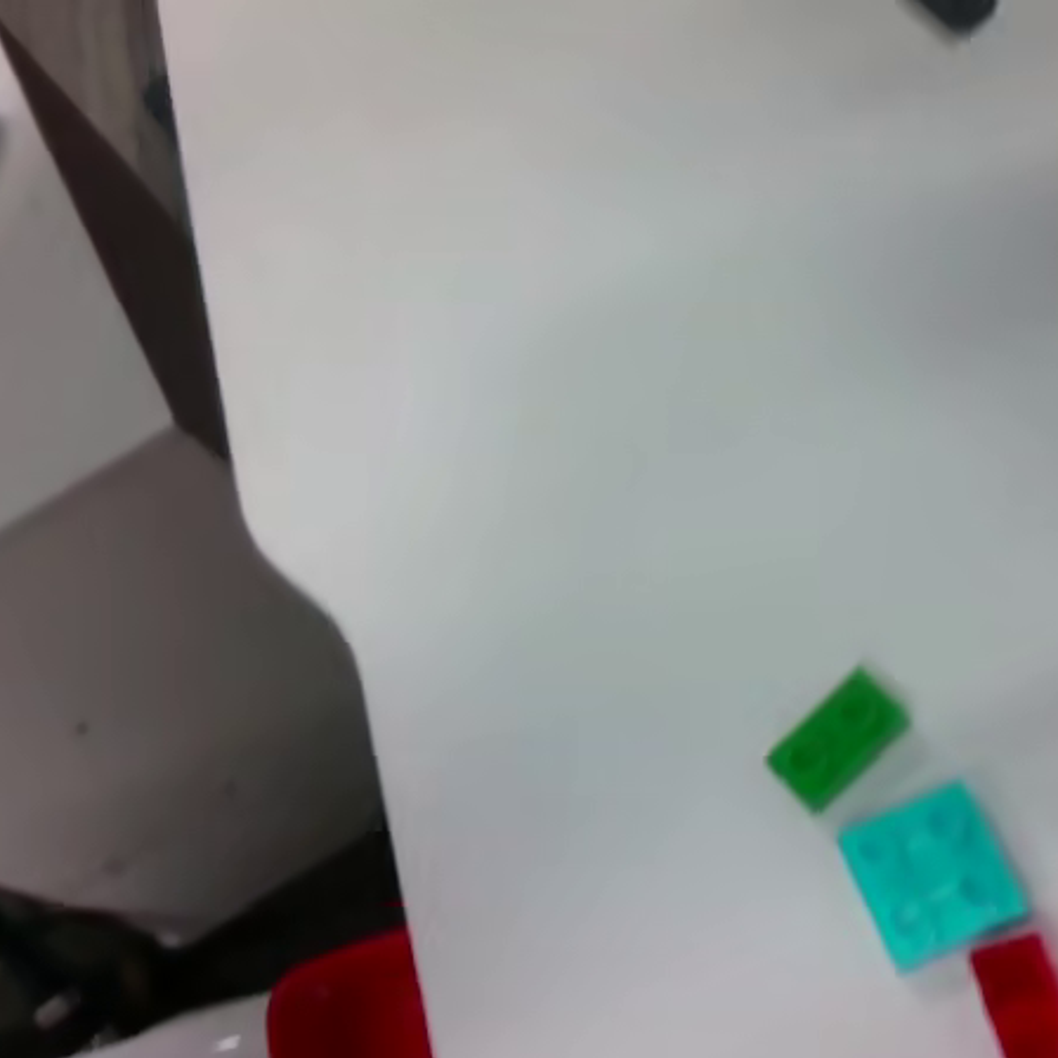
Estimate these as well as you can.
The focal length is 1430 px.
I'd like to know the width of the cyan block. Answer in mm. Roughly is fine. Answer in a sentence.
To grasp the cyan block, the gripper must open about 31 millimetres.
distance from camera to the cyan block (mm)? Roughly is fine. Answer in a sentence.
The distance from the camera to the cyan block is 308 millimetres.
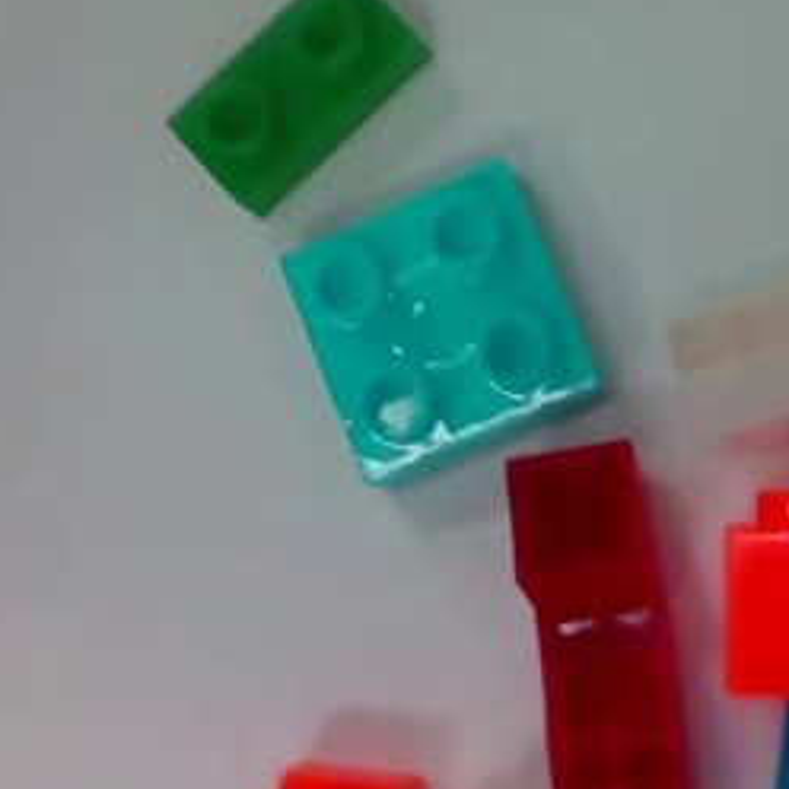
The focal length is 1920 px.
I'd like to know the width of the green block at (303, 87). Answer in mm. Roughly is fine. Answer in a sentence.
To grasp the green block at (303, 87), the gripper must open about 18 millimetres.
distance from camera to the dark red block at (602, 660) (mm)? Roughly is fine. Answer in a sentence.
The distance from the camera to the dark red block at (602, 660) is 222 millimetres.
